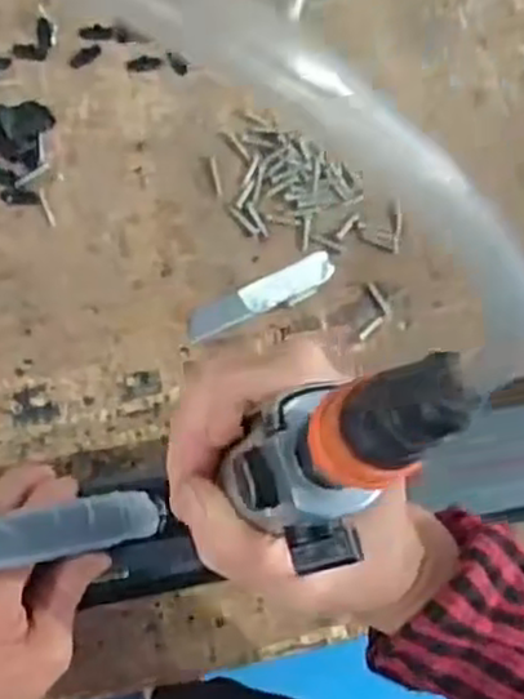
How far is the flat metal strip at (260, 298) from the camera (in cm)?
57.0
